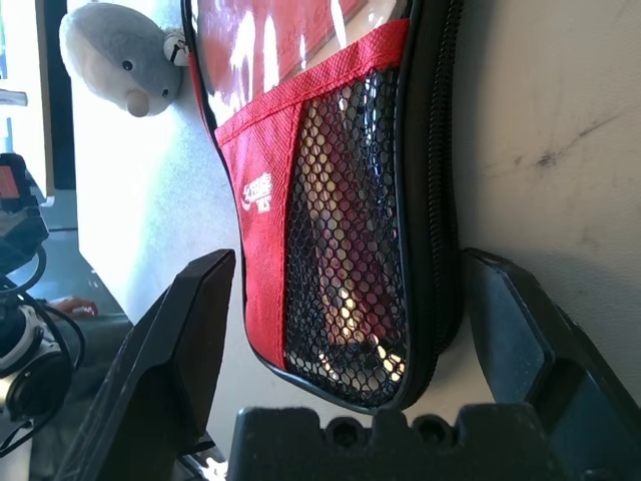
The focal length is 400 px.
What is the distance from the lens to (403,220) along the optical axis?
0.120 m

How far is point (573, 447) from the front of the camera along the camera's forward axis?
77mm

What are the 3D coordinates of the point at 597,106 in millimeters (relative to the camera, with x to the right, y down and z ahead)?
(73, -35, 102)

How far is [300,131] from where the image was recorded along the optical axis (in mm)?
150

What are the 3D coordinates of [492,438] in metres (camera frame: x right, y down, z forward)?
(0.027, 0.030, 0.060)

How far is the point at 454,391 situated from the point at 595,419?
2.78 inches

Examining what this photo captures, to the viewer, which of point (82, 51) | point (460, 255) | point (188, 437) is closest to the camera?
point (188, 437)

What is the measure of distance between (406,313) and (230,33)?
0.174 metres

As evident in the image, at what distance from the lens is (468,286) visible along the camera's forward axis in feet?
0.395

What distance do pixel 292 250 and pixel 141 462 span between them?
10.2 cm

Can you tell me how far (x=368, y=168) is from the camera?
0.425 feet

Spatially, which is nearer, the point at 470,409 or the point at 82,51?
the point at 470,409

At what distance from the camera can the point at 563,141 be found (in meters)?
0.108

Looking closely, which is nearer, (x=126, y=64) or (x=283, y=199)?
(x=283, y=199)

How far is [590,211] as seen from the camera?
104 mm

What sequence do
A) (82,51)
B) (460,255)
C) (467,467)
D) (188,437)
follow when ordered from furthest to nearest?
(82,51) → (460,255) → (188,437) → (467,467)

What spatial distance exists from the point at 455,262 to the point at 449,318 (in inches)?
0.72

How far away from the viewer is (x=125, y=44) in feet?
0.855

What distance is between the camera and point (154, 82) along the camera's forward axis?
0.280 meters

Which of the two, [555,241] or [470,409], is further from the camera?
[555,241]

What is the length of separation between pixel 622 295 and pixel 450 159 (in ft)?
0.198

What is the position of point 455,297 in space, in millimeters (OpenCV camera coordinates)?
(46, 19, 129)

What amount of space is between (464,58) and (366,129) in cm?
4.0
